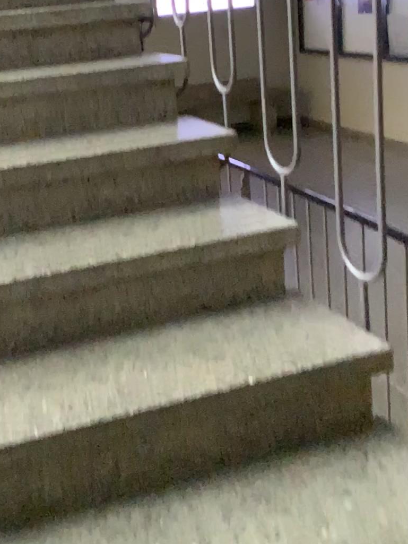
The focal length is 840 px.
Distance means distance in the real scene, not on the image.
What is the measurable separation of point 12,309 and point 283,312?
0.56m

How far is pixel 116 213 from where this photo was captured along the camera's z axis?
1.92 m

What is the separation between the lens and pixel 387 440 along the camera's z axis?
5.33ft

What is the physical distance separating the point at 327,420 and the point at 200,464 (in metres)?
0.24

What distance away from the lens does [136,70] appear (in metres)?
2.15

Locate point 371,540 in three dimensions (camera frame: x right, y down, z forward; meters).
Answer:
(0.25, 0.40, 1.33)

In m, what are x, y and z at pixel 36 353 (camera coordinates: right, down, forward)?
(-0.32, 0.16, 1.64)

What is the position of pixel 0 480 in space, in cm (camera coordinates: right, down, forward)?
(-32, 32, 134)

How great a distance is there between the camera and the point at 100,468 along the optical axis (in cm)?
141

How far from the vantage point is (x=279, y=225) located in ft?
5.96

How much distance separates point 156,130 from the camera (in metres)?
2.11

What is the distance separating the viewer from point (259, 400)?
148cm

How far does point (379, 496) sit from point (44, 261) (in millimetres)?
767

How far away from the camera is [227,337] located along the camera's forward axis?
1690 millimetres

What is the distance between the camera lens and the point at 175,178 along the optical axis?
1.94m
